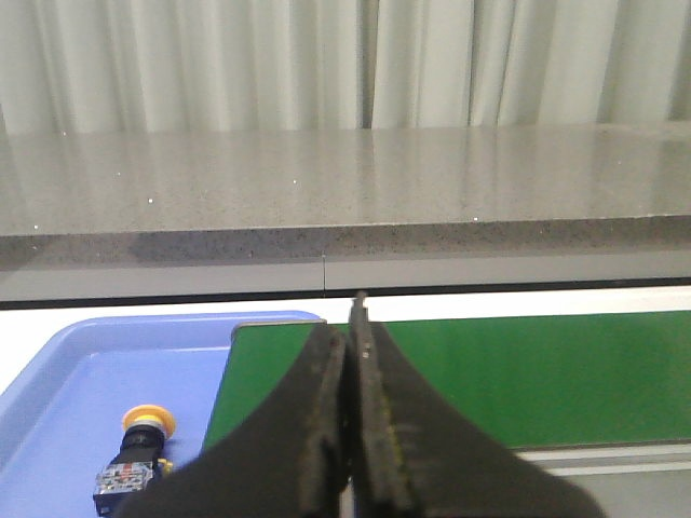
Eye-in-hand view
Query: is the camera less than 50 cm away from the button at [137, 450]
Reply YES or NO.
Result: YES
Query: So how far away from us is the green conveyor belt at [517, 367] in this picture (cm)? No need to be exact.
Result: Approximately 39 cm
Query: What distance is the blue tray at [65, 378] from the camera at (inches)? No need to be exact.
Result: Approximately 19 in
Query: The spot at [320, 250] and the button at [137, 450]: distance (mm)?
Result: Approximately 303 mm
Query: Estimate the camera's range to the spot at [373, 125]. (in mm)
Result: Approximately 1250 mm
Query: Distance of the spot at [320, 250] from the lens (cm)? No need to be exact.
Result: Approximately 62 cm
